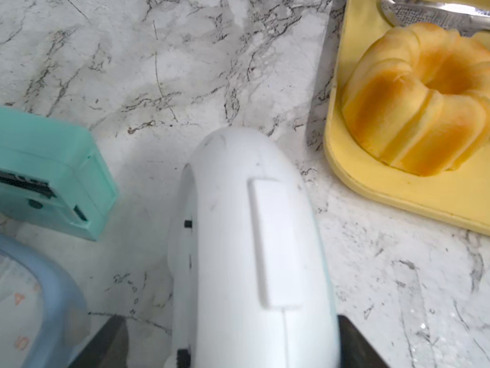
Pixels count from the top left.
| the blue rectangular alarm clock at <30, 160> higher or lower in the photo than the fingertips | higher |
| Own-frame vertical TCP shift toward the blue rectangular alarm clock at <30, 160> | up |
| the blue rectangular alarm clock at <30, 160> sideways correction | 0.077 meters to the left |
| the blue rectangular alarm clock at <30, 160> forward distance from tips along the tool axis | 0.049 meters |
